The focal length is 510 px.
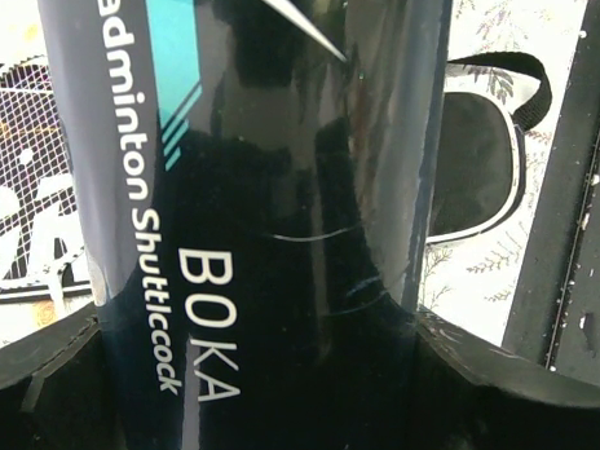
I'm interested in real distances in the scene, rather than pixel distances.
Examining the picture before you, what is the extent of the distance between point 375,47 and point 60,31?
0.043m

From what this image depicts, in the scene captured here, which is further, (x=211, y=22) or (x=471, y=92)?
(x=471, y=92)

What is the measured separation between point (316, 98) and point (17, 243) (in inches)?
17.34

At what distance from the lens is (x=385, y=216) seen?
75 millimetres

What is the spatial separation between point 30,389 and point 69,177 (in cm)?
40.4

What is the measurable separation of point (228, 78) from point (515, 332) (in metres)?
0.277

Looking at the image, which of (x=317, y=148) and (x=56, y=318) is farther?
(x=56, y=318)

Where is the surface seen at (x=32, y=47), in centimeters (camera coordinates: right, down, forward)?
(-28.8, -19.2, 52.1)

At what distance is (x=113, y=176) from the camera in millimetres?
71

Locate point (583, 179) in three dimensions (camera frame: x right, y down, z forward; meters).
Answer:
(0.167, -0.027, 0.308)

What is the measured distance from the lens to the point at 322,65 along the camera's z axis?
0.063 m

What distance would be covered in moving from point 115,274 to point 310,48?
45 millimetres

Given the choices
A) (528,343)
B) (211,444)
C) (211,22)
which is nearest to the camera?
(211,22)

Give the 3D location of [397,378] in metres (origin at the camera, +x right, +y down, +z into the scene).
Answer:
(0.015, 0.024, 0.079)

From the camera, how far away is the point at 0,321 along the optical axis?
0.419 metres

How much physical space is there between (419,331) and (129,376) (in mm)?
53

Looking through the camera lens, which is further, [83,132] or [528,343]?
[528,343]

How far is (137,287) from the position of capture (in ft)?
0.249

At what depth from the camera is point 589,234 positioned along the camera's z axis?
29.7cm

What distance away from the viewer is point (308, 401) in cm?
7.9

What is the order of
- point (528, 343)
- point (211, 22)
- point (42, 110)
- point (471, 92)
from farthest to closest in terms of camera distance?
point (42, 110) > point (471, 92) > point (528, 343) > point (211, 22)

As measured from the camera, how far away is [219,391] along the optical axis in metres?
0.077

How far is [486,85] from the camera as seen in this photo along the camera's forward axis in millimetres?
343
